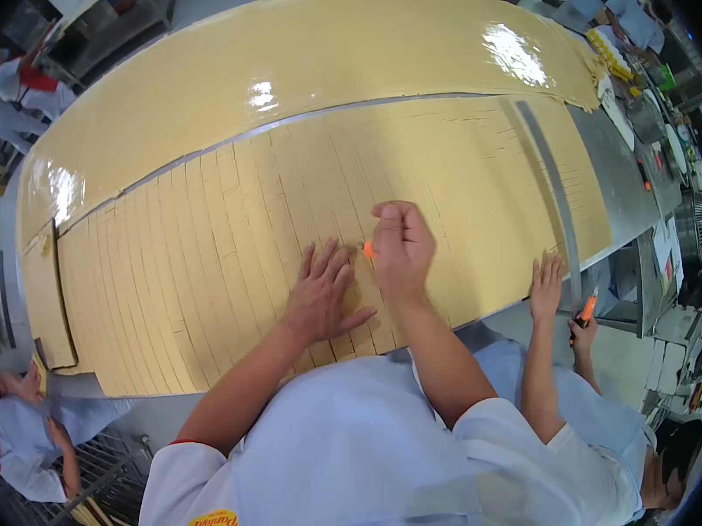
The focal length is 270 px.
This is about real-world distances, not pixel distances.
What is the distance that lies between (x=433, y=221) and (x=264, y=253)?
323 mm

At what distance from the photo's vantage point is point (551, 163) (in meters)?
0.442

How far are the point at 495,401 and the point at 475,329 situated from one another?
17.53 inches

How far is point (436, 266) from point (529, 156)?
380mm

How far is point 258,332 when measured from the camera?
47.1cm

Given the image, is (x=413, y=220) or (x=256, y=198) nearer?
(x=413, y=220)

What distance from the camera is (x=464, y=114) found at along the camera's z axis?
20.08 inches

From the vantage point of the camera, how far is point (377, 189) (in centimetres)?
49.6

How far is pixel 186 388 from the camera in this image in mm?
462

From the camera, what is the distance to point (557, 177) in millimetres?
441

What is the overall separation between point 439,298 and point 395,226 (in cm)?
24.6

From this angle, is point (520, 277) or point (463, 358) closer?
point (463, 358)

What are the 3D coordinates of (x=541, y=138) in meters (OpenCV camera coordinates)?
(0.424, -0.275, 0.444)

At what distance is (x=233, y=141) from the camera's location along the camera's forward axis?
0.485 meters

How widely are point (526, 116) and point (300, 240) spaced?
56.3cm

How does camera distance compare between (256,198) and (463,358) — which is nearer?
(463,358)

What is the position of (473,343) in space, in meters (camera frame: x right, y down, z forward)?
(0.345, 0.226, 0.687)

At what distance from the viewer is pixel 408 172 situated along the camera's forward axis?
0.501 metres

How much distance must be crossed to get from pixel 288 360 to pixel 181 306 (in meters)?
0.269

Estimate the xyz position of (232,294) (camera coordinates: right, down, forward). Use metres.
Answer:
(-0.219, 0.059, 0.469)

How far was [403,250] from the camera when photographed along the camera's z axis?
11.99 inches
